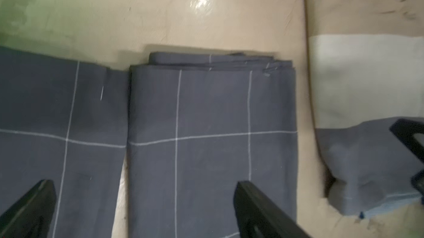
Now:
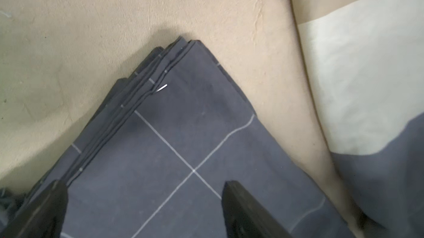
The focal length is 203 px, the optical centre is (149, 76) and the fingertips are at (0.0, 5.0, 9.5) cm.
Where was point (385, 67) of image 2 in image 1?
[354, 79]
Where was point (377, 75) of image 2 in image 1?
[349, 83]
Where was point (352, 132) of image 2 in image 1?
[332, 114]
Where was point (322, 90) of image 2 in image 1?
[317, 80]
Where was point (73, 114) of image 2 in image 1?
[169, 36]
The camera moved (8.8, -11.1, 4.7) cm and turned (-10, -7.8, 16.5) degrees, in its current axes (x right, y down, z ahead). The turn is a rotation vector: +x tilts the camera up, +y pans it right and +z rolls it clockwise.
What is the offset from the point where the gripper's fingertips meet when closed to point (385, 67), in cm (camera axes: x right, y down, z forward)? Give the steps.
In image 1: (354, 79)
Lens distortion: small
With the camera's turn undone = (354, 79) rotated by (10, 7.8, -16.5) degrees = (415, -35)
Parallax in y = -35 − 67 = -102 px
Pixels from centre = -35 − 76 = -111 px
Depth = (focal length × move down − pixels from centre × move ahead) / parallax = (203 × (-11.1) − (-111) × 4.7) / (-102) = (-2253.3 − (-521.7)) / (-102) = -1731.6 / (-102) = 17.0 cm
Right of the camera ≈ 20.0 cm
Down from the camera ≈ -0.8 cm
Offset = (right, down, depth) − fingertips = (20.0, -0.8, 17.0) − (0.0, 5.0, 9.5) = (20.0, -5.8, 7.5) cm
Between the fingers? no
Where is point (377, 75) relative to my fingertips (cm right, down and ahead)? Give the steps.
In image 1: (349, 83)
Lens distortion: small
With the camera's turn undone = (349, 83) rotated by (10, 7.8, -16.5) degrees = (408, -28)
Parallax in y = -28 − 75 = -103 px
Pixels from centre = -28 − 76 = -104 px
Depth = (focal length × move down − pixels from centre × move ahead) / parallax = (203 × (-11.1) − (-104) × 4.7) / (-103) = (-2253.3 − (-488.8)) / (-103) = -1764.5 / (-103) = 17.1 cm
Right of the camera ≈ 19.4 cm
Down from the camera ≈ -0.1 cm
Offset = (right, down, depth) − fingertips = (19.4, -0.1, 17.1) − (0.0, 5.0, 9.5) = (19.4, -5.1, 7.6) cm
Between the fingers? no
